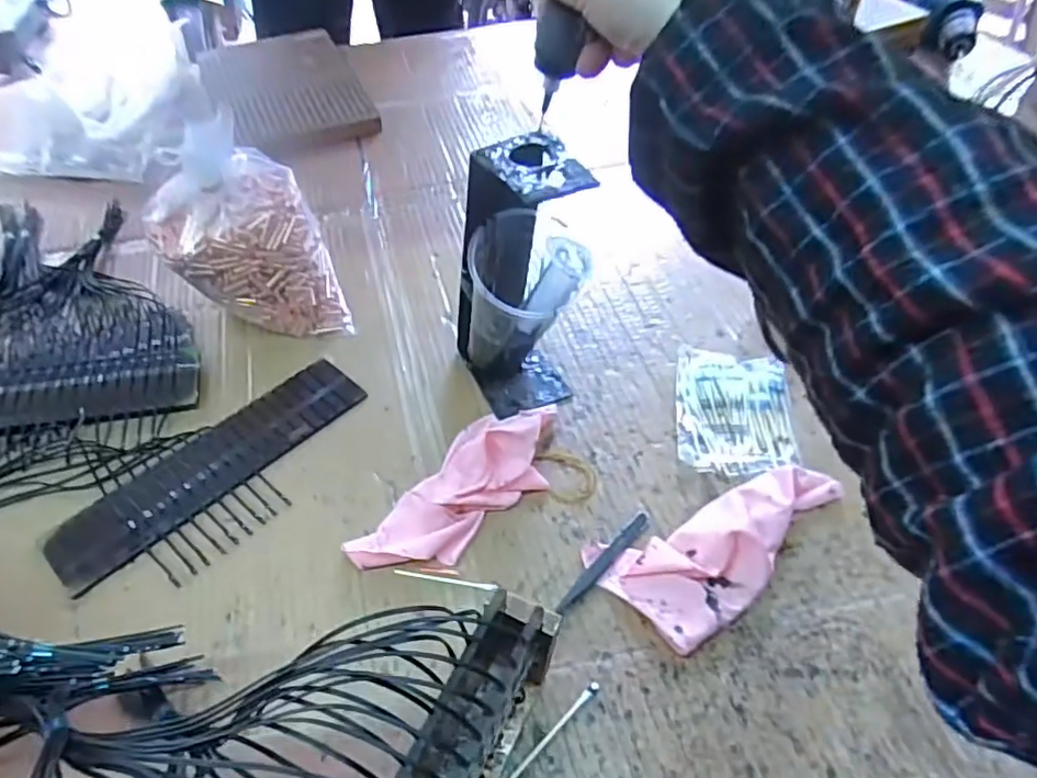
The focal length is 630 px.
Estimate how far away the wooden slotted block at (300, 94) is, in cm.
85.1
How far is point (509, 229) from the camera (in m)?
0.43
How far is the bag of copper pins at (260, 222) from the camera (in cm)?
53.3
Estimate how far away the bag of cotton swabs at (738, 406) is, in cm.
50.1
